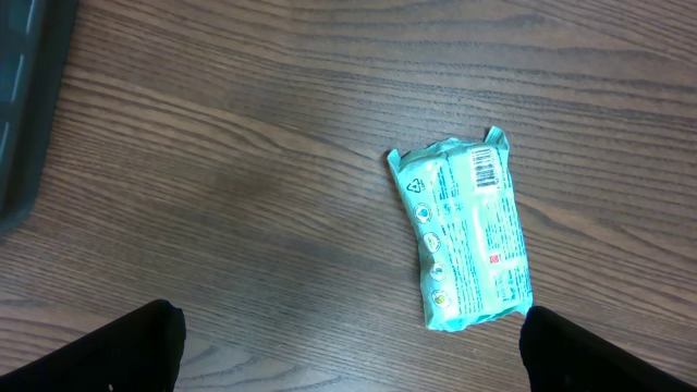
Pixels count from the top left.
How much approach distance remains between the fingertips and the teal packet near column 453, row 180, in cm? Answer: 13.4 cm
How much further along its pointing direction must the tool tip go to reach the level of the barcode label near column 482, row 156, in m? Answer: 0.142 m
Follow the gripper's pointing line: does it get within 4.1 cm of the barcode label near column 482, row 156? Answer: nope
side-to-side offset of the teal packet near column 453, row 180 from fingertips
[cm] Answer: right: 6.6 cm
